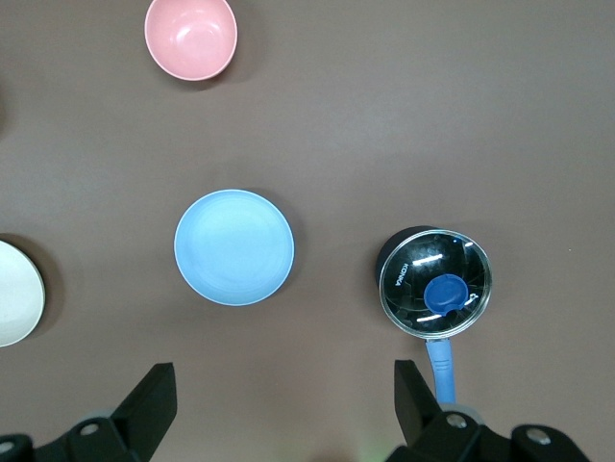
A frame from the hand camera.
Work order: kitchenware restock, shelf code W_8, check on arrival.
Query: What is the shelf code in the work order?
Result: W_8
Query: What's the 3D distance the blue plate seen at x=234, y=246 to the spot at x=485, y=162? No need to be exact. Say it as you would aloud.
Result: Four hundred forty-five millimetres
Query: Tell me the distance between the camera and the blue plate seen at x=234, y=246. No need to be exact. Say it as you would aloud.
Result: Six hundred forty-three millimetres
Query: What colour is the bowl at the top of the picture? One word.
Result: Pink
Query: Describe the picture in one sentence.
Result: A pink bowl, a blue plate, a partly visible white dish and a lidded pan with a blue handle sit on a grey-brown surface, with black gripper parts at the bottom edge.
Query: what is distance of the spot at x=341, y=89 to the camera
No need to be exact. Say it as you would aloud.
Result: Six hundred one millimetres
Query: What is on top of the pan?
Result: A clear glass lid with a knob is on top of the pan.
